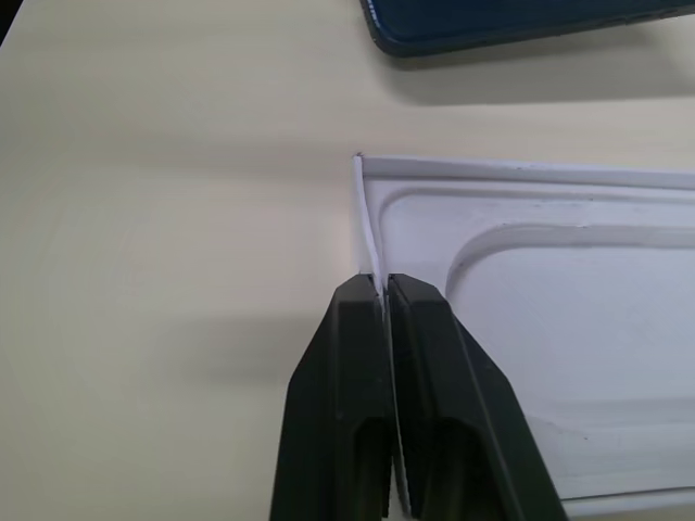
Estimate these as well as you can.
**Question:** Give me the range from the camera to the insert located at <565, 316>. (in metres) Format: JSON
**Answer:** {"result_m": 0.11}

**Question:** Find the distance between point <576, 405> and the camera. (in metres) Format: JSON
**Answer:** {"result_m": 0.10}

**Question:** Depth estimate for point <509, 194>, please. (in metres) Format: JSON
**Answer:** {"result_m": 0.12}

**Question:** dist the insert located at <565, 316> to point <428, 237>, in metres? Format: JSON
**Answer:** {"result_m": 0.04}

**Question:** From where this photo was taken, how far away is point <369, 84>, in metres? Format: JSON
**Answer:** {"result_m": 0.17}

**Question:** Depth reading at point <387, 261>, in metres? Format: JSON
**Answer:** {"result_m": 0.11}

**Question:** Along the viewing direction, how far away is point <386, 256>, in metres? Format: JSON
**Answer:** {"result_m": 0.11}

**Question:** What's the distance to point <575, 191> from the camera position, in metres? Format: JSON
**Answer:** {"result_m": 0.12}

